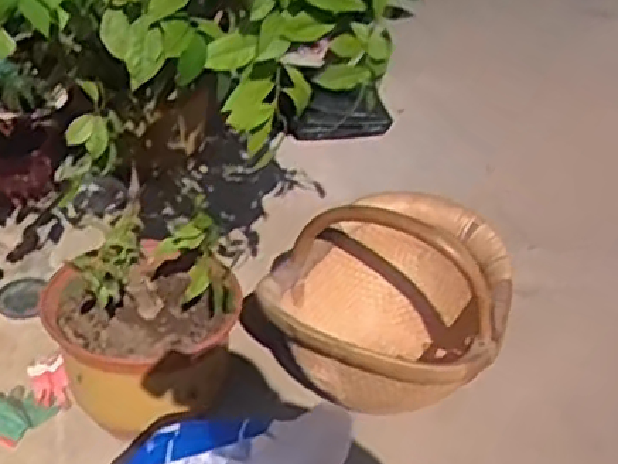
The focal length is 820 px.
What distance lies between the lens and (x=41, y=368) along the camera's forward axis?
175.3cm

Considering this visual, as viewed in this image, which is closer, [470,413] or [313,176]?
[470,413]

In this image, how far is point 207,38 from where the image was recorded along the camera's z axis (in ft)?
3.126

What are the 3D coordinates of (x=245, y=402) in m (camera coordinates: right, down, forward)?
(-0.144, 0.385, 1.847)

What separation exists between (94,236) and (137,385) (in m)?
0.784

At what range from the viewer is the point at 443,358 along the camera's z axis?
1.553 metres

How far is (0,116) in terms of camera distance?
2277 millimetres

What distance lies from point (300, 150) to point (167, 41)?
1682mm

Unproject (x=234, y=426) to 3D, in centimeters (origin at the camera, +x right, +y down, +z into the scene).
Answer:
(-9.2, 23.8, 100.2)

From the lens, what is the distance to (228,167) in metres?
2.459

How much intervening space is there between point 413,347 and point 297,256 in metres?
0.343

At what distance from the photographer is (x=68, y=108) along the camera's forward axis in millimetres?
2414

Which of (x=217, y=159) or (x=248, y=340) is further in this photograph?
(x=217, y=159)

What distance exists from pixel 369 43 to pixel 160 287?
35.37 inches

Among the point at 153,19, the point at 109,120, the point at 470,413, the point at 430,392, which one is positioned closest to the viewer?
the point at 153,19

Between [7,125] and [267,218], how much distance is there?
0.778 metres

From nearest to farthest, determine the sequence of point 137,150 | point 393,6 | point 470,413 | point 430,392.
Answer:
1. point 393,6
2. point 430,392
3. point 470,413
4. point 137,150

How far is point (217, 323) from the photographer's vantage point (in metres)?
1.594

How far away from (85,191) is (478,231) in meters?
1.134

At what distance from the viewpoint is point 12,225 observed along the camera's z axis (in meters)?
2.164

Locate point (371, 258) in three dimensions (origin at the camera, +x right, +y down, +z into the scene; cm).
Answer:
(14.5, 6.1, 191.3)

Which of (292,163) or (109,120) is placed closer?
(109,120)

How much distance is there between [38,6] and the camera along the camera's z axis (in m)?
1.020
